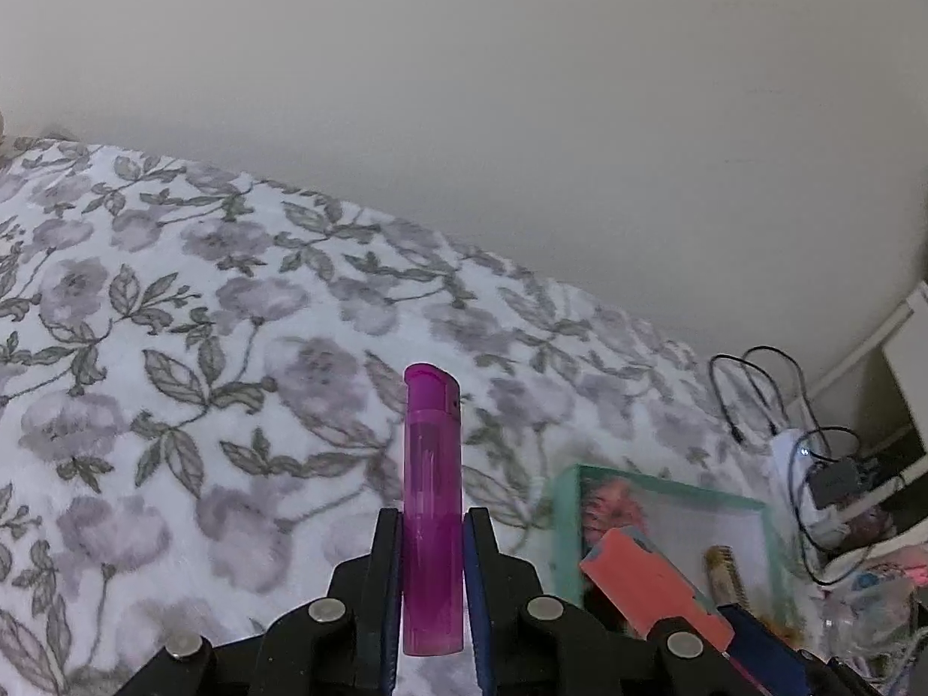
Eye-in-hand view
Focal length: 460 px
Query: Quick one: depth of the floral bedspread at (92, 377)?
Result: roughly 9.6 in
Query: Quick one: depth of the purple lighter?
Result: roughly 4.7 in
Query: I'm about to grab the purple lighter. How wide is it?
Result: roughly 0.6 in
